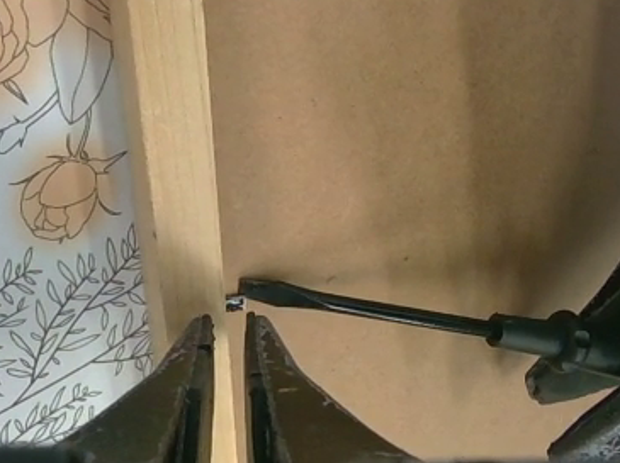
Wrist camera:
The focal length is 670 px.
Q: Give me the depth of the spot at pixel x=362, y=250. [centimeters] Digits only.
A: 17.9
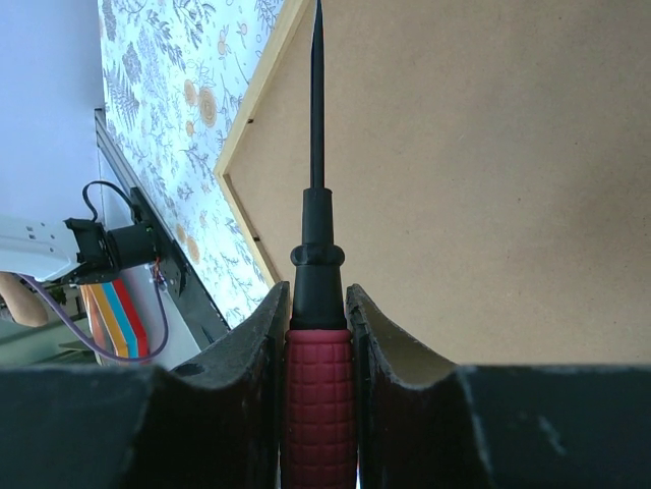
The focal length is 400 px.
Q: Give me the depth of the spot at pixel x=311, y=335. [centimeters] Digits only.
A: 10.8
